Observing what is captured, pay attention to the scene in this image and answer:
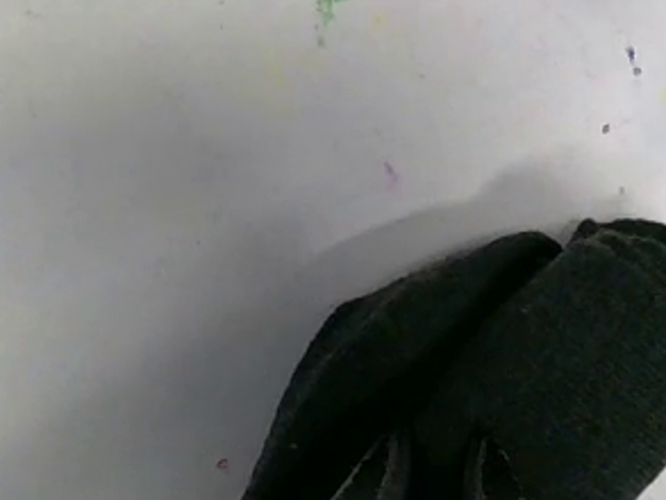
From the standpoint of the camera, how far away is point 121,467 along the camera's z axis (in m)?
0.14

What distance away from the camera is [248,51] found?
15.2 cm

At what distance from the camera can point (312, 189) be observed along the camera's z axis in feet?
0.51

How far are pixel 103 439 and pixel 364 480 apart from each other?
0.05 meters

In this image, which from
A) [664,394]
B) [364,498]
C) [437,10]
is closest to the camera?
[364,498]

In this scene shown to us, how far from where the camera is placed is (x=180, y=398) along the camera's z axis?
147mm

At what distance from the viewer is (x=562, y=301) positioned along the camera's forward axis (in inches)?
5.45

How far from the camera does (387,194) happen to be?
162 mm

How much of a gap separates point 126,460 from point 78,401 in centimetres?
1.2

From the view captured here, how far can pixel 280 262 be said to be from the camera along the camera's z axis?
0.506 ft

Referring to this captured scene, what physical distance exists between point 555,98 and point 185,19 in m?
0.07

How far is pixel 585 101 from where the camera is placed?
0.591 ft

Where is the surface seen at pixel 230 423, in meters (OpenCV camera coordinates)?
(-0.017, 0.029, 0.151)

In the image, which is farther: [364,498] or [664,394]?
[664,394]

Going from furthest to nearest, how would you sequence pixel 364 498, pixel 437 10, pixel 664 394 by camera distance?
pixel 437 10 → pixel 664 394 → pixel 364 498

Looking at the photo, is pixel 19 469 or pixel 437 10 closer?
pixel 19 469

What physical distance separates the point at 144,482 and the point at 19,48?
6.7 centimetres

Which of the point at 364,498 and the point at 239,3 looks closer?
the point at 364,498

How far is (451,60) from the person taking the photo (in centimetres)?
16.7

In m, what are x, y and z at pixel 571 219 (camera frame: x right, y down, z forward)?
(0.049, -0.006, 0.179)

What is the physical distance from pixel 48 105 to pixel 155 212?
0.02m

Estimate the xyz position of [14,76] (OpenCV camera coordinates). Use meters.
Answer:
(-0.044, -0.024, 0.138)

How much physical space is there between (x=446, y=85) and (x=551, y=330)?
53mm
